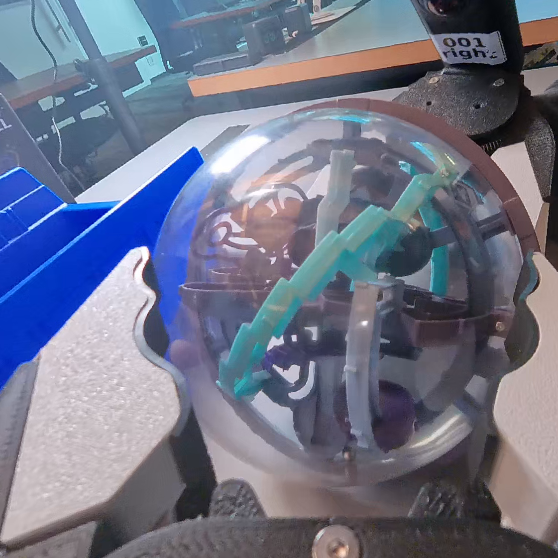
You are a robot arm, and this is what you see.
distance camera to the spot at pixel (x=0, y=203) (centimeters):
43.2
camera range to the spot at pixel (x=206, y=478) (centimeters):
21.1
z offset the spot at pixel (x=488, y=73) from the spot at pixel (x=358, y=286) (centimeters):
10.7
the spot at pixel (x=476, y=182) camera range (centimeters):
12.9
depth at the spot at pixel (x=97, y=459) (centimeters):
7.0
depth at the spot at pixel (x=348, y=290) (centimeters):
12.1
the spot at pixel (x=0, y=203) / the spot at pixel (x=206, y=478) distance (centimeters):
36.0
